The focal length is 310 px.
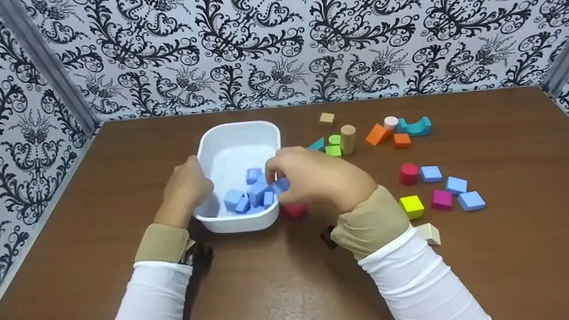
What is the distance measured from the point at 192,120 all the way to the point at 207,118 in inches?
1.66

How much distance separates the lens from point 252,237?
1.748ft

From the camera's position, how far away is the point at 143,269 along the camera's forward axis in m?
0.41

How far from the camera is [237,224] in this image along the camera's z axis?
510 millimetres

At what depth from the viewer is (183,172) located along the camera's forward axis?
1.717ft

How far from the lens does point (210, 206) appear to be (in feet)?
1.91

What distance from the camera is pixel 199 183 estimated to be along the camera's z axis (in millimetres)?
511

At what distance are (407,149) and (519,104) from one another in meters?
0.33

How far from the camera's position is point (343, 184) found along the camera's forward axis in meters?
0.37

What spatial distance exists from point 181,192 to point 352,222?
278mm

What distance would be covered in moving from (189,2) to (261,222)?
457mm

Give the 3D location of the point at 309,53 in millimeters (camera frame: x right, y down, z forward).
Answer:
(56, -242, 710)

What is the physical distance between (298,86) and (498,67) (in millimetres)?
486

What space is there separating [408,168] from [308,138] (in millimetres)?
252

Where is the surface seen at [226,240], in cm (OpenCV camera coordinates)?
(-10.2, 14.2, 52.9)

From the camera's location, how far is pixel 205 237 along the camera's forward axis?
53.4 cm

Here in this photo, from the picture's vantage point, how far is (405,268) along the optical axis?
1.123ft

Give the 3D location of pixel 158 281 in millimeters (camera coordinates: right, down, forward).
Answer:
(-169, 163, 399)
